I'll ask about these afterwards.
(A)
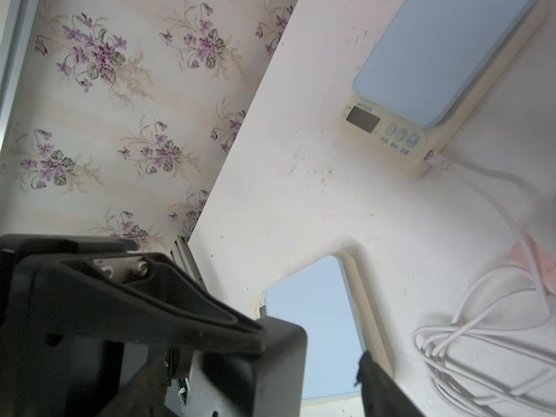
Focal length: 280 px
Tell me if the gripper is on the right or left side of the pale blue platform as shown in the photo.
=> left
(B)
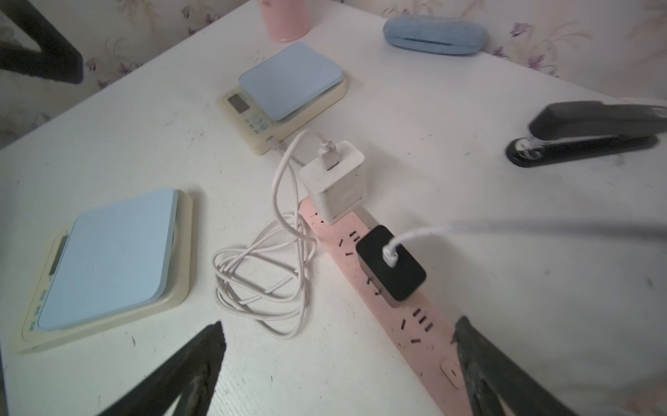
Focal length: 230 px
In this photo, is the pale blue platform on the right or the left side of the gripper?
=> left
